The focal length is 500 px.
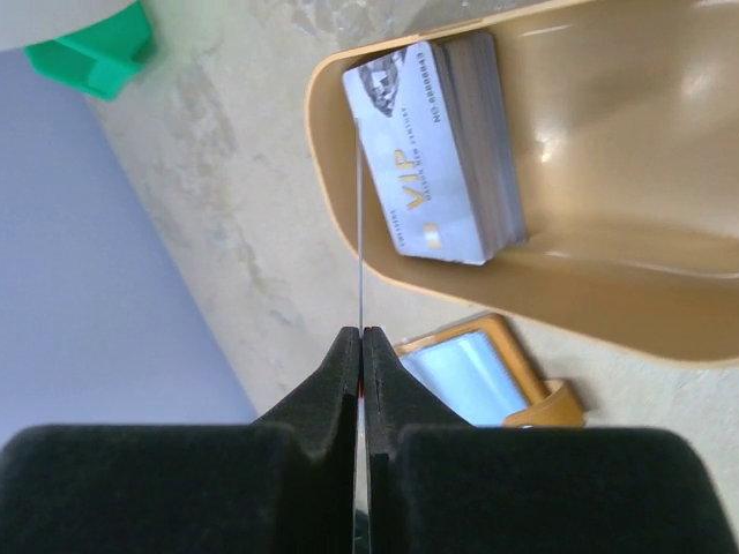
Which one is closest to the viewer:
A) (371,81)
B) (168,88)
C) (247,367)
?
(371,81)

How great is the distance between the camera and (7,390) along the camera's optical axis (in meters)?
0.648

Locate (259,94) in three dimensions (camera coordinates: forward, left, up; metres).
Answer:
(0.332, 0.073, 0.121)

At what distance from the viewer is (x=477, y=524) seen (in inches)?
1.19

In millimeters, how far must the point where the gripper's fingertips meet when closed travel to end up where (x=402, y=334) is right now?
186

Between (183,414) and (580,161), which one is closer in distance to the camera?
(580,161)

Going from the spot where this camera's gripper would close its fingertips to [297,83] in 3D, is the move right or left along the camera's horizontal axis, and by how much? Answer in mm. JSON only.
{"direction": "left", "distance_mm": 40}

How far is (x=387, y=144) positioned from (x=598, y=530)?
0.196 metres

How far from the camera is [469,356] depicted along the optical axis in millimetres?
270

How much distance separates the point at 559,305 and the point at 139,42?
390 millimetres

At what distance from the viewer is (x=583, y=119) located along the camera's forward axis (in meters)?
0.172

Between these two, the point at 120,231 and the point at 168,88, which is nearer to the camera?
the point at 168,88

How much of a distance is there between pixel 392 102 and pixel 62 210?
67.6 centimetres

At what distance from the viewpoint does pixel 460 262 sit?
22.6 cm

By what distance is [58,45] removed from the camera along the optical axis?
1.498 ft

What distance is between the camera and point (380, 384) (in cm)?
9.7

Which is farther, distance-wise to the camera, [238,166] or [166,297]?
[166,297]

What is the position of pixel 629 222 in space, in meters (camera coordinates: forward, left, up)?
(0.177, -0.092, 0.019)

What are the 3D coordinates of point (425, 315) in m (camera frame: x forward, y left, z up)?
(0.303, -0.034, -0.023)

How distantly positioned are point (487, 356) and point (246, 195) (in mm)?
256

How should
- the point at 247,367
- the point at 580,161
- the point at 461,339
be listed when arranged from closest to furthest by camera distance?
the point at 580,161
the point at 461,339
the point at 247,367

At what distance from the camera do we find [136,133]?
56.8 centimetres

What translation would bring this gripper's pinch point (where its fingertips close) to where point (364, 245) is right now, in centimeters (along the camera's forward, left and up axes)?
(9.6, 0.0, 3.3)

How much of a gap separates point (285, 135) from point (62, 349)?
1.803 feet

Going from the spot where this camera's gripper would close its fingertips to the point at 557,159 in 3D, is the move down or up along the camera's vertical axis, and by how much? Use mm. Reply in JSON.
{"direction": "up", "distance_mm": 61}

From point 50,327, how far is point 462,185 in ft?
2.270

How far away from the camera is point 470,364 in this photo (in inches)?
10.71
